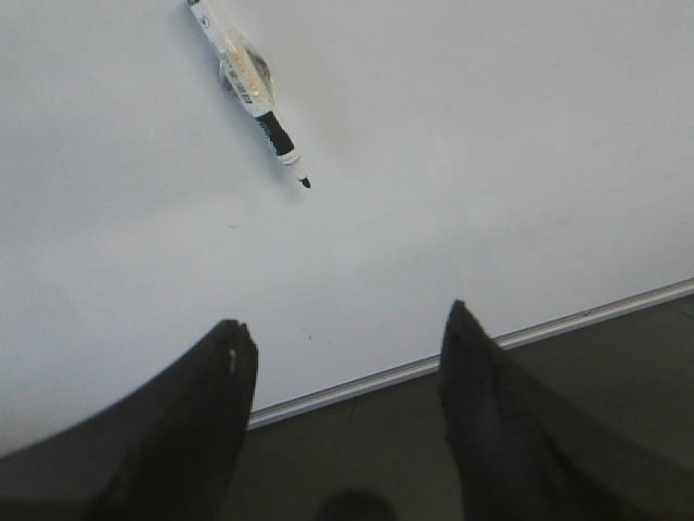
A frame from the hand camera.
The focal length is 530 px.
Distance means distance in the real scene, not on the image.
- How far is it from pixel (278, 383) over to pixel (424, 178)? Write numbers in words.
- Twenty-one centimetres.
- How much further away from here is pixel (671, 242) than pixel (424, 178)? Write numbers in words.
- Seven centimetres.
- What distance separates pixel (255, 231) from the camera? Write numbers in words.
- Thirty-eight centimetres.
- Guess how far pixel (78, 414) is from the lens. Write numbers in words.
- Forty-three centimetres.
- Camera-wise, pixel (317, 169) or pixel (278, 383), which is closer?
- Pixel (317, 169).
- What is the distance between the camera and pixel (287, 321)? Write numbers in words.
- Forty-three centimetres.
